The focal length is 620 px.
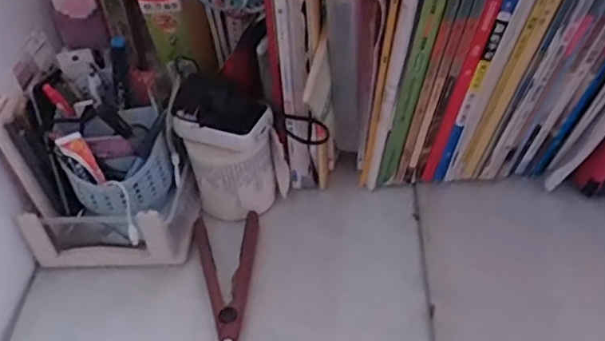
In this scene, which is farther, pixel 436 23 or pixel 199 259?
pixel 199 259

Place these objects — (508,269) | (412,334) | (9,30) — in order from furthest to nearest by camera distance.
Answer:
(9,30) → (508,269) → (412,334)

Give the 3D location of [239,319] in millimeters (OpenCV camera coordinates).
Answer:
(-62, 147, 615)

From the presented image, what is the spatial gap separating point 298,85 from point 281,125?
0.057 m

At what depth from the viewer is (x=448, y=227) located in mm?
703

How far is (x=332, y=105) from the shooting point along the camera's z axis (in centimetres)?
71.1

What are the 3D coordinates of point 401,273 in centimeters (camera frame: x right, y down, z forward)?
(10.5, 11.0, 66.0)

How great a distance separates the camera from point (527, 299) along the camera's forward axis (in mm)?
653

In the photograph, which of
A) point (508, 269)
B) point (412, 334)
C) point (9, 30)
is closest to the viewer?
point (412, 334)

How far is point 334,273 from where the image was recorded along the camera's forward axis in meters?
0.653

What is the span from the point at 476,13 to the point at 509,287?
11.32 inches

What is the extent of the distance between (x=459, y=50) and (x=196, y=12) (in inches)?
11.97

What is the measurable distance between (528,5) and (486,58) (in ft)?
0.245

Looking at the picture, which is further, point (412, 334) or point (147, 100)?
point (147, 100)

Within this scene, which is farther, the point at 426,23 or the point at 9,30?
the point at 9,30

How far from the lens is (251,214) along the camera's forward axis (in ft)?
2.345

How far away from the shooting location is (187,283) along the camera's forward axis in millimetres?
658

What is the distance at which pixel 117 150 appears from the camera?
2.226ft

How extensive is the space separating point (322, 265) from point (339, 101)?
18.5 centimetres

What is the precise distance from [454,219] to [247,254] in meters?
0.238

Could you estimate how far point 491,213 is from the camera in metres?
0.709

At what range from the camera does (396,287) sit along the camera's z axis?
0.646 meters

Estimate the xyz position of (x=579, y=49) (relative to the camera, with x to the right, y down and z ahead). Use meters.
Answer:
(0.282, -0.124, 0.628)
